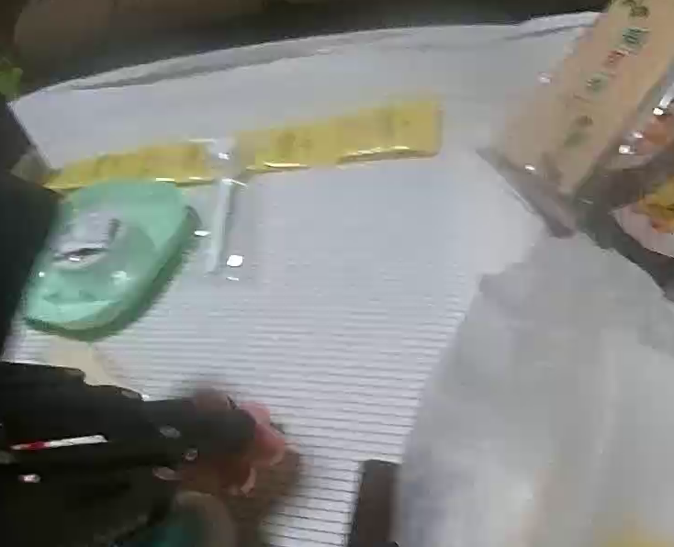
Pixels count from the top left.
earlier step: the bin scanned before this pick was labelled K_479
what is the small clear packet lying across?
its top end overlaps the long yellow strip.
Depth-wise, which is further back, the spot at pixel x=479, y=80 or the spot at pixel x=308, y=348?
the spot at pixel x=479, y=80
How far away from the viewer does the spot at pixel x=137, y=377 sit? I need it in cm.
28.0 cm
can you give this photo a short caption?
a blurry wrist-camera view of packaged items scattered on a white ridged surface.
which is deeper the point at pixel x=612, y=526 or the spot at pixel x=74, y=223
the spot at pixel x=74, y=223
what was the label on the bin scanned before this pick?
K_479
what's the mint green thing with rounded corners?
it looks like a rounded plastic case or packet with a pale label on top.
